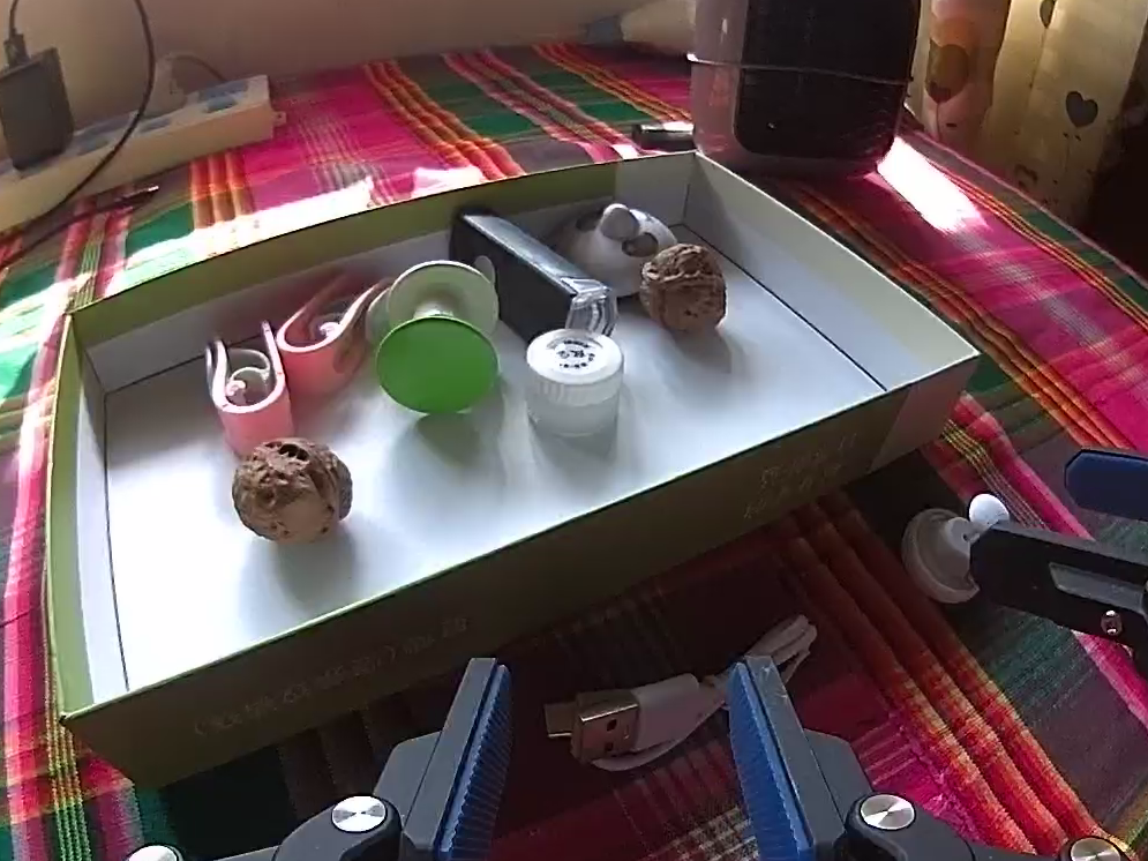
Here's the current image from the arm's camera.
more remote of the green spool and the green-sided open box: The green spool.
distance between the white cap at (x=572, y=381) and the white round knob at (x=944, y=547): 10 centimeters.
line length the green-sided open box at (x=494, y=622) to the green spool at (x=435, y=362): 8 centimeters.
